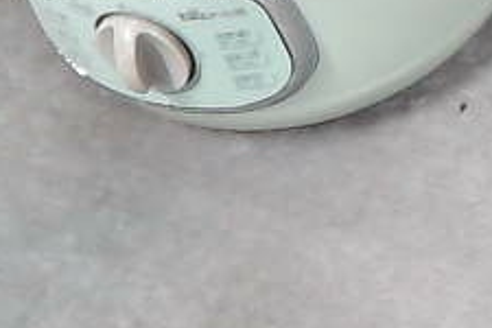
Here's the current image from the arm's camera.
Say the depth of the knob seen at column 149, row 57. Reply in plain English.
The camera is separated from the knob seen at column 149, row 57 by 381 millimeters.
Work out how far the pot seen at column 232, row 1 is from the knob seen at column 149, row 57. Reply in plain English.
The distance from the pot seen at column 232, row 1 to the knob seen at column 149, row 57 is 46 millimeters.
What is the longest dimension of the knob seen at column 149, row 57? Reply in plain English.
Lengthwise, the knob seen at column 149, row 57 comes in at around 39 millimeters.
